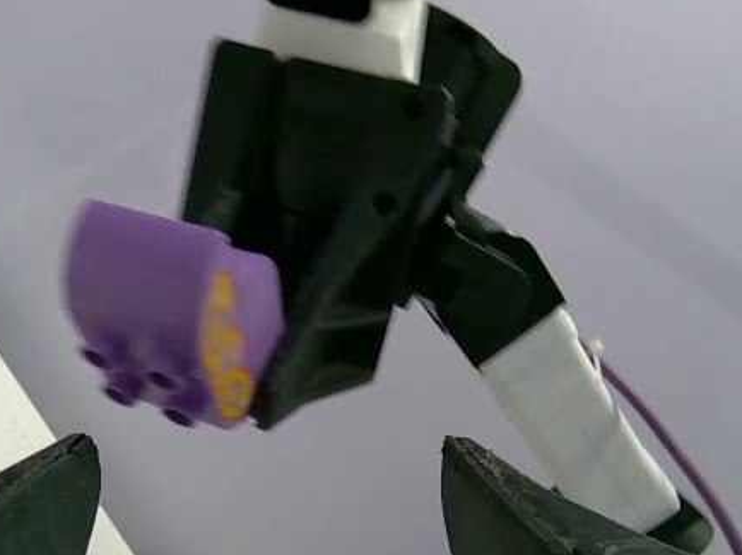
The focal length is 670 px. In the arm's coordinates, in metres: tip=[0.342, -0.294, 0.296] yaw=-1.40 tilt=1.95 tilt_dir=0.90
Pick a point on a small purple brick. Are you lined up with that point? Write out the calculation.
Small purple brick: at (146, 277)
Spot straight below the gripper: left of the picture
Error right in the picture ≈ -0.043 m (as if seen from straight overhead; perspective puts the point's pixel right of the landing spot)
Error up in the picture ≈ -0.016 m
Picture right, in the arm's axes = (cos(yaw), sin(yaw)) = (cos(-1.40), sin(-1.40)) = (0.170, -0.985)
Picture up, in the arm's axes = (-sin(yaw), cos(yaw)) = (0.985, 0.170)
Move = error right × picture right + error up × picture up = -0.043 × (0.170, -0.985) + (-0.016) × (0.985, 0.170) = (-0.023, 0.040) m
Target = tip + move = (0.342, -0.294) + (-0.023, 0.040) = (0.319, -0.254) m
Distance to move = √((-0.023)² + 0.040²) = 0.046 m
Lined up (within 0.02 m)? 0.046 ≥ 0.02, so no
